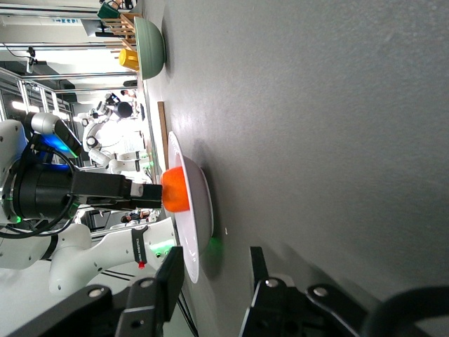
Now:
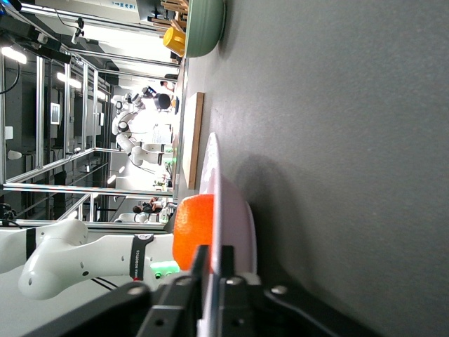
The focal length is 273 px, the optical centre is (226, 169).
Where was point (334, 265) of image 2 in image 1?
[225, 177]
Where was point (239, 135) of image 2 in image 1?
[188, 130]
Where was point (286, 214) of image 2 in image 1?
[212, 165]
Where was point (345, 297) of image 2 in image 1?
[229, 186]
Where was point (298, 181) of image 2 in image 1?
[212, 147]
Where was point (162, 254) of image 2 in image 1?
[158, 237]
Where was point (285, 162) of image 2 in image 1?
[207, 140]
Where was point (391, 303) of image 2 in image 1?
[235, 178]
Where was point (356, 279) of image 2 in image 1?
[230, 177]
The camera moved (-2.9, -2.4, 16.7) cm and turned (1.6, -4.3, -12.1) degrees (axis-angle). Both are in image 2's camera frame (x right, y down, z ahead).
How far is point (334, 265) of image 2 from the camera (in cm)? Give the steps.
Match in image 1: (225, 177)
Lens distortion: small
With the camera's turn undone = (225, 177) rotated by (-1.6, 4.3, 12.1) degrees = (243, 186)
Parallax in x = 243 - 334 = -91 px
Pixels from centre = 243 - 226 = 17 px
Depth = (focal length * move right - pixels from centre * move ahead) / parallax = (273 * (-2.9) - 17 * 16.7) / (-91) = (-791.7 - 283.9) / (-91) = -1075.6 / (-91) = 11.8 cm
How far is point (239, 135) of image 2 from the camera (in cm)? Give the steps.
Match in image 1: (188, 130)
Lens distortion: small
With the camera's turn undone = (188, 130) rotated by (-1.6, 4.3, 12.1) degrees = (217, 133)
Parallax in x = 217 - 239 = -22 px
Pixels from centre = 217 - 226 = -9 px
Depth = (focal length * move right - pixels from centre * move ahead) / parallax = (273 * (-2.9) - (-9) * 16.7) / (-22) = (-791.7 - (-150.3)) / (-22) = -641.4 / (-22) = 29.2 cm
